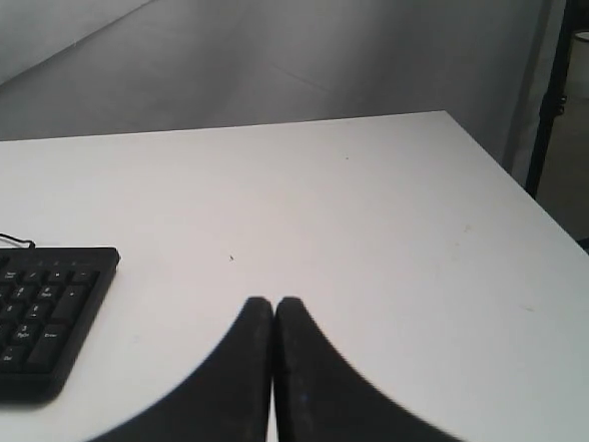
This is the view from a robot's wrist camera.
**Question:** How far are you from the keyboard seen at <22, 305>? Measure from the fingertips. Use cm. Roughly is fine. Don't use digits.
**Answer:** twenty-nine centimetres

